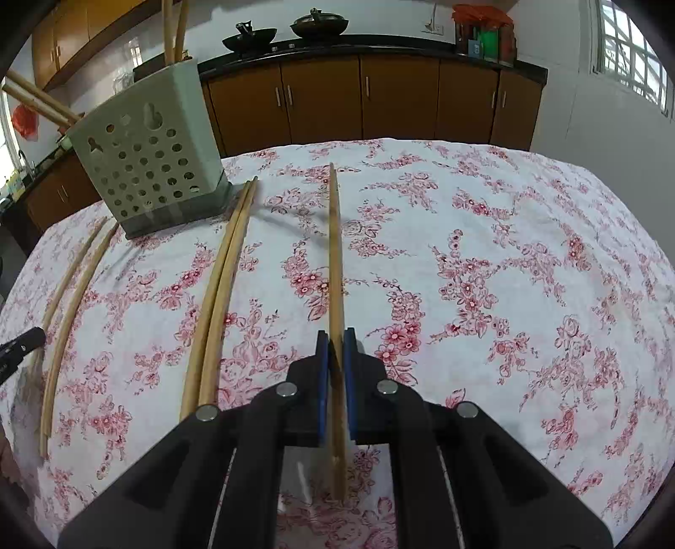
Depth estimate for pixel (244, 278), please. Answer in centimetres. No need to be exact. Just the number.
17
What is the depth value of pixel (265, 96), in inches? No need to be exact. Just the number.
41
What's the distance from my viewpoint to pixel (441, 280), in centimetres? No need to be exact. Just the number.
16
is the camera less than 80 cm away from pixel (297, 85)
Nope
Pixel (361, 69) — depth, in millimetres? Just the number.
968
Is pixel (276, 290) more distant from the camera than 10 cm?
Yep
